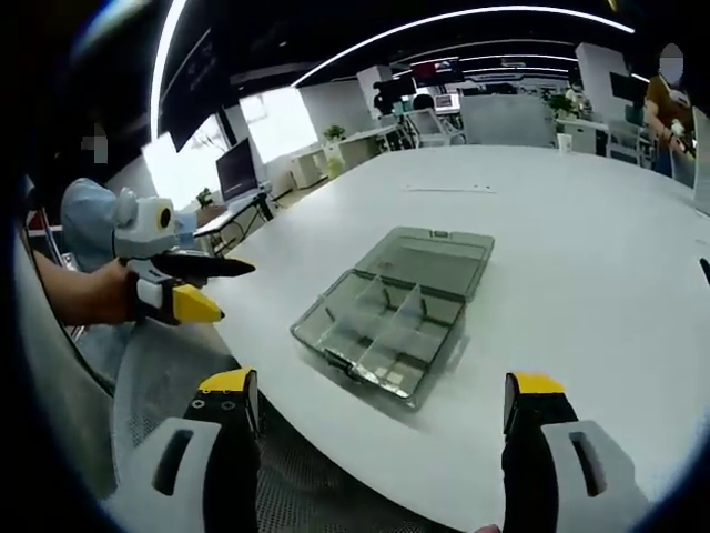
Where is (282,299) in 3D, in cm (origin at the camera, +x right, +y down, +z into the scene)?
(-15.9, 5.2, 39.2)

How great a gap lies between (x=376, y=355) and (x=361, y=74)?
706.2 centimetres

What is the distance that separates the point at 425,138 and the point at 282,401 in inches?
104.54

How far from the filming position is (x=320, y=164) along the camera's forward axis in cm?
456.3

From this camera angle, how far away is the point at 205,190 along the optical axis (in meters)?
2.349

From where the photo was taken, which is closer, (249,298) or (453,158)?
(249,298)

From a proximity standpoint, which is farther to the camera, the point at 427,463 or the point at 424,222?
the point at 424,222

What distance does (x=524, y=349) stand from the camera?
0.192m

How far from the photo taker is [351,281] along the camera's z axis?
312 mm

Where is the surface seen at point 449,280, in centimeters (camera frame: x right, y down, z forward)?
(10.1, 1.4, 29.3)

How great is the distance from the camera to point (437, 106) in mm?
2374

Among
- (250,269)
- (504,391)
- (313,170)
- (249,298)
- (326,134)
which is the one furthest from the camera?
(313,170)

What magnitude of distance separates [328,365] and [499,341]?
7.61 inches

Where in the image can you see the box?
[394,311]

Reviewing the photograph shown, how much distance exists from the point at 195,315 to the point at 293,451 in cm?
17.2

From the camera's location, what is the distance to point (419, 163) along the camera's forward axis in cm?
85.7

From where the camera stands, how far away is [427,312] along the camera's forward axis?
263mm

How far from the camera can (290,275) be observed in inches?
17.64
